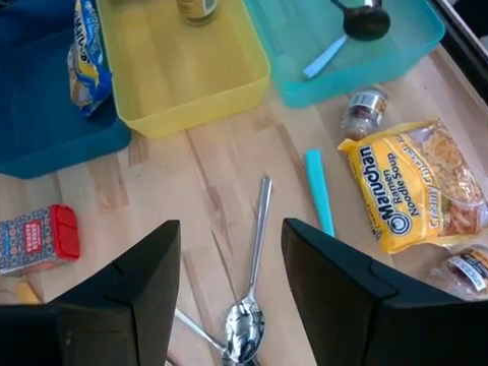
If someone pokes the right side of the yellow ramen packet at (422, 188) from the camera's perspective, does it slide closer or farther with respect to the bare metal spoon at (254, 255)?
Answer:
closer
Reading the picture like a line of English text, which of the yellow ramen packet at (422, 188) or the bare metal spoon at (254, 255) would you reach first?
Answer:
the bare metal spoon
